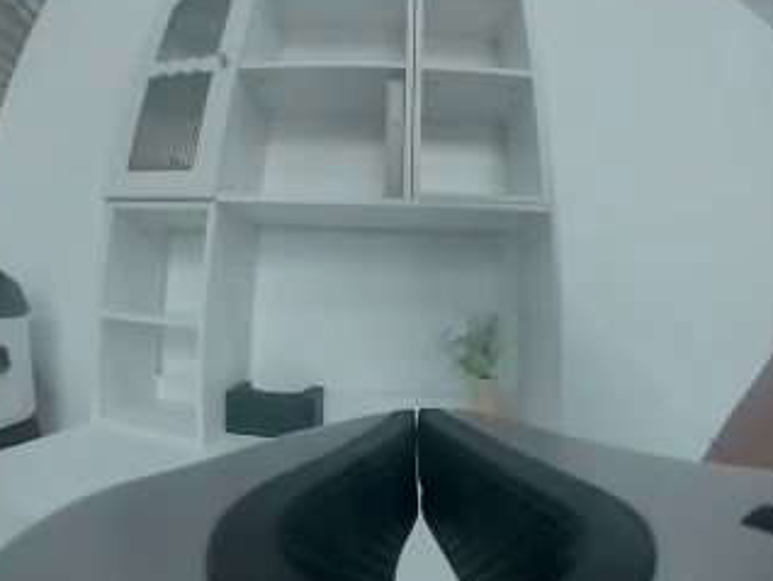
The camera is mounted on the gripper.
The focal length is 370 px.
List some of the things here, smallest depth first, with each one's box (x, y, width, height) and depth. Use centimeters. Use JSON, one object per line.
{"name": "black storage box", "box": [224, 382, 99, 56], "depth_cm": 72.9}
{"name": "green potted plant", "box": [447, 314, 59, 102], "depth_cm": 81.1}

